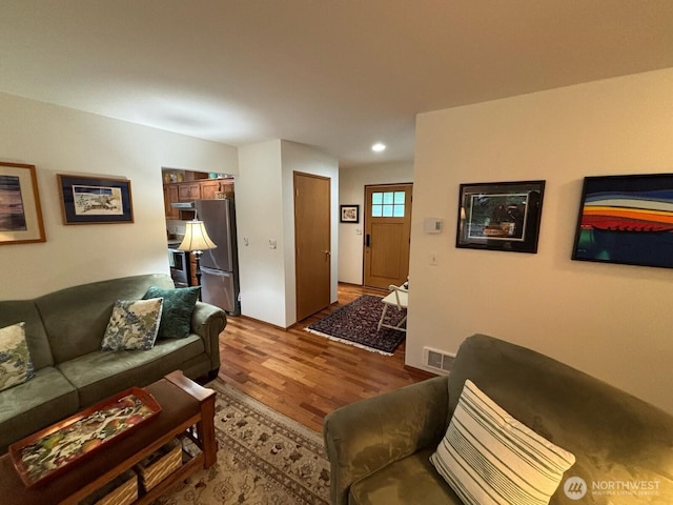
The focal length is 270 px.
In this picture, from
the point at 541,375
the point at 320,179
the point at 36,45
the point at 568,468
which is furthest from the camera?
the point at 320,179

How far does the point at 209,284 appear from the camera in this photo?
13.1 feet

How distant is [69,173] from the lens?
2199mm

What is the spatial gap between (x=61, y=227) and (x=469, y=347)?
3138 millimetres

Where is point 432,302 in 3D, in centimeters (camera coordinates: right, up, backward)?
(87, -45, -239)

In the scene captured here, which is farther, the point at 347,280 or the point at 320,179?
the point at 347,280

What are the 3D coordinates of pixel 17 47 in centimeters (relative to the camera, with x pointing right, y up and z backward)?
(-162, 104, -135)

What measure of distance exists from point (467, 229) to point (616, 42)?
4.09 ft

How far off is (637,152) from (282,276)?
3.17 meters

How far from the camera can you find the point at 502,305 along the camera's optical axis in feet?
6.89

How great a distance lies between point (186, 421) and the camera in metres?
1.47

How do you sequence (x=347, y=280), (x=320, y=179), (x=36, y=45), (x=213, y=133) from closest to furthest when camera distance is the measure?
1. (x=36, y=45)
2. (x=213, y=133)
3. (x=320, y=179)
4. (x=347, y=280)

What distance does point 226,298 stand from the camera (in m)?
3.88

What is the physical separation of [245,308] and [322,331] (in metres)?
1.22

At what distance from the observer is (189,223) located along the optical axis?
277cm

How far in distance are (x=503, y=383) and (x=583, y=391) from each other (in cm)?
26

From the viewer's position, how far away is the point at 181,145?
9.50 ft

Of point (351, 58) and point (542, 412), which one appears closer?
point (542, 412)

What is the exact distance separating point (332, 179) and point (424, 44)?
2813mm

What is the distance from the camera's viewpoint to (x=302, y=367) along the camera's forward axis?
8.64 feet

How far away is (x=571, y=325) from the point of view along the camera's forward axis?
74.2 inches

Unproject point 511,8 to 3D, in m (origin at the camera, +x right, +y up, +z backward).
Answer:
(0.71, 0.99, -1.08)

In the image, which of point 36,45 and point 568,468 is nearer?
point 568,468
